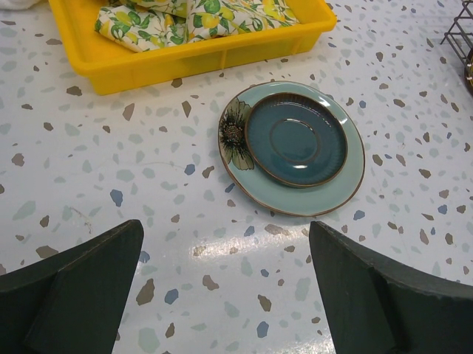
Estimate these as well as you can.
How much more forward travel do the fingers need to be level with the yellow tray at pixel (114, 69)?
Answer: ~23 cm
What's the range from the camera to the pale green flower plate at pixel (321, 199)?
Answer: ~35 cm
how far to the small dark teal plate at pixel (296, 140) from the fingertips
Answer: ~26 cm
Would a move to the left bring the gripper in line with the pale green flower plate at pixel (321, 199)?
Answer: no
